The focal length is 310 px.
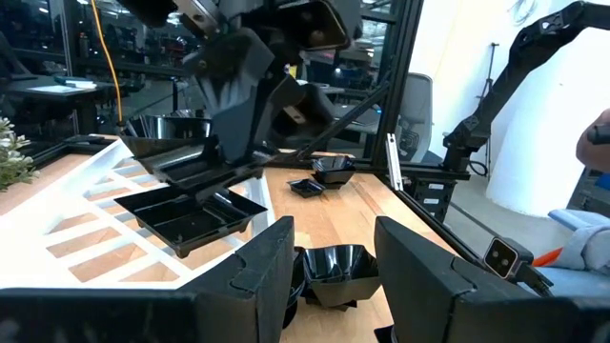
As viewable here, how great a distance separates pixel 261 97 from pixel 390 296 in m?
0.153

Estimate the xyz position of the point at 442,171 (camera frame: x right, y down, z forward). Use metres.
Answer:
(0.377, -0.011, 0.858)

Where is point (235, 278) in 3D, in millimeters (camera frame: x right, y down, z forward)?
(-14, 21, 61)

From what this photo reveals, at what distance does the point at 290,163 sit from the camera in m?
0.784

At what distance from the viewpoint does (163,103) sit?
352.9cm

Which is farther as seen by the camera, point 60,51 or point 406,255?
point 60,51

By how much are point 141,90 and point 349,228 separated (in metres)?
3.666

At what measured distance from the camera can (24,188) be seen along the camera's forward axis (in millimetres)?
477

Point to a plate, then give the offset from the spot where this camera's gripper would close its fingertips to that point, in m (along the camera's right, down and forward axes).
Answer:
(338, 267), offset (0.025, 0.084, 0.236)

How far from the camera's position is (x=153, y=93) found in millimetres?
3490

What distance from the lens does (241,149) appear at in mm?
193

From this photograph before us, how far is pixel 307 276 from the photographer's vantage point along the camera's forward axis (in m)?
0.300

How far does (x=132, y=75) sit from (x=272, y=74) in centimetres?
387.0

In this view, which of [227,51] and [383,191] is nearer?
[227,51]

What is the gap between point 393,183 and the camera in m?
0.736

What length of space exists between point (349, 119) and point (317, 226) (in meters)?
0.364

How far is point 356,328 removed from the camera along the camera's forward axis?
0.996 feet

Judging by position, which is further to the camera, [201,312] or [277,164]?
[277,164]
